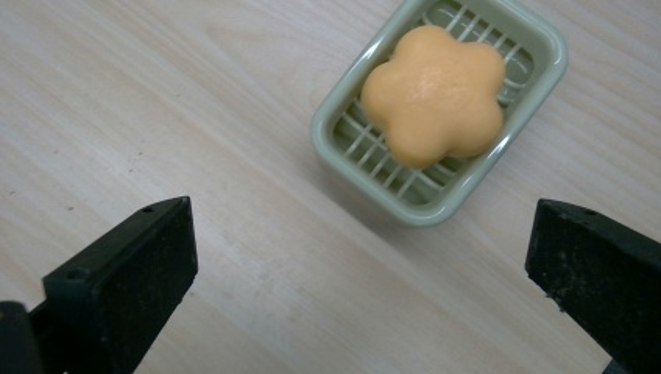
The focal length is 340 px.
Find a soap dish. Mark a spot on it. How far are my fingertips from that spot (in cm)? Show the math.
Where the fingertips would meet: at (356, 206), depth ≈ 11.2 cm
Soap dish: at (412, 214), depth ≈ 16.4 cm
Ahead = object depth - fingertip depth = 16.4 - 11.2 = 5.2 cm
Right of the fingertips ≈ 3.1 cm
Down from the fingertips ≈ 0.7 cm
Distance = sqrt(ahead^2 + right^2 + down^2) = sqrt(5.2^2 + 3.1^2 + 0.7^2) = 6.1 cm
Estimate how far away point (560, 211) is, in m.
0.082
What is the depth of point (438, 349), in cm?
19.0
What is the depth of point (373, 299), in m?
0.194
